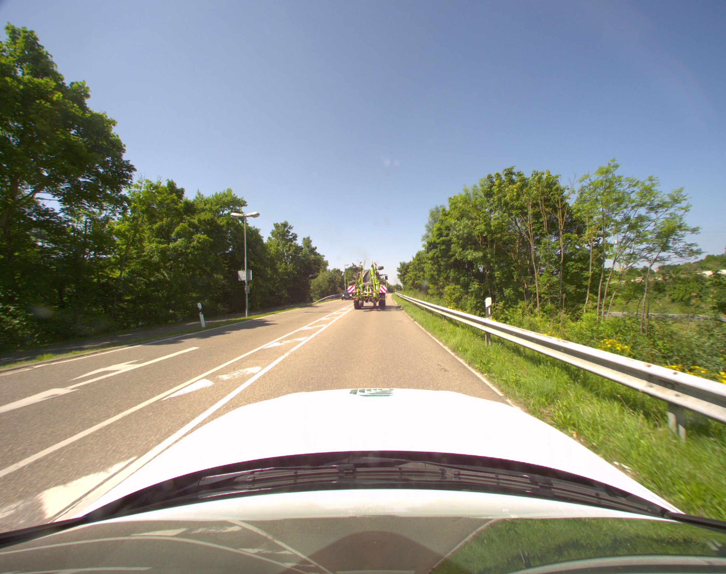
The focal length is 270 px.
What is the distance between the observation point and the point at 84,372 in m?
5.16

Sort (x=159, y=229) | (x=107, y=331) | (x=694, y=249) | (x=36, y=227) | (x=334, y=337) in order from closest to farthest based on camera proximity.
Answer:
(x=334, y=337) < (x=694, y=249) < (x=36, y=227) < (x=107, y=331) < (x=159, y=229)

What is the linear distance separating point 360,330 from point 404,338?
6.59ft

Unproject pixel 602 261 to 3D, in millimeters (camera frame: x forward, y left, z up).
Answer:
(13338, -11507, 1172)

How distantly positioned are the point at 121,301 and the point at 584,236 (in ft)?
83.4

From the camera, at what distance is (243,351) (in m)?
6.59

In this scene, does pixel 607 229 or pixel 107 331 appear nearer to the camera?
pixel 607 229

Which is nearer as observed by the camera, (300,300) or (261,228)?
(261,228)

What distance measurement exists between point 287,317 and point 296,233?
28187mm

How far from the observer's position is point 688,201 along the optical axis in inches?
363

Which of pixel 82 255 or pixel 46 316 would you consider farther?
pixel 82 255

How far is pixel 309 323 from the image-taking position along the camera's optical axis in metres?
12.0

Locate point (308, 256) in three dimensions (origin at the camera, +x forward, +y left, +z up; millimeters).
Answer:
(38775, 8561, 4118)

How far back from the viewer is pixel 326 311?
18.3m

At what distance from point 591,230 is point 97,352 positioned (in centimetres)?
1901

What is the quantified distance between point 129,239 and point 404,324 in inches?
624

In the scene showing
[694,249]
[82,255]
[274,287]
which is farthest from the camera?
[274,287]

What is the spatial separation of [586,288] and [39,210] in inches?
1012

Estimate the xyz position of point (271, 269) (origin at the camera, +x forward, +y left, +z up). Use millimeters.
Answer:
(30861, 10949, 1760)

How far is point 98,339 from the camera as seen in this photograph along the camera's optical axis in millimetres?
11433

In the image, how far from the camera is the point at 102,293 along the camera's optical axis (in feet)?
45.8

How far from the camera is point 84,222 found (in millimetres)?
14769

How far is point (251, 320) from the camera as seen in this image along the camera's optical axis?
13464 mm
